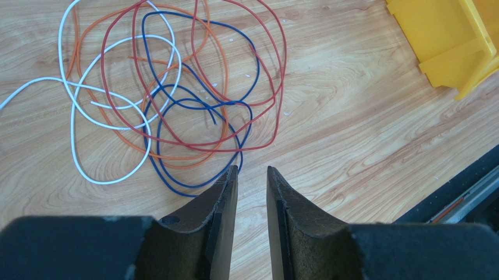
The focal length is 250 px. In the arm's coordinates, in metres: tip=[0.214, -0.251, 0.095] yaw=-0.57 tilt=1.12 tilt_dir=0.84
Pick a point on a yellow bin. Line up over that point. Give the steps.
Yellow bin: pixel (449, 26)
Where the gripper would land: (221, 182)
Offset right in the picture ≈ 0.247 m
Offset up in the picture ≈ 0.182 m
Picture right, in the arm's axes = (cos(yaw), sin(yaw)) = (cos(-0.57), sin(-0.57)) = (0.842, -0.540)
Picture up, in the arm's axes = (-sin(yaw), cos(yaw)) = (0.540, 0.842)
Move = offset right × picture right + offset up × picture up = 0.247 × (0.842, -0.540) + 0.182 × (0.540, 0.842) = (0.306, 0.020) m
New position = tip + move = (0.214, -0.251) + (0.306, 0.020) = (0.520, -0.231) m
Length of the move = √(0.306² + 0.020²) = 0.307 m
Lined up before the move (within 0.02 m)? 0.307 ≥ 0.02, so no
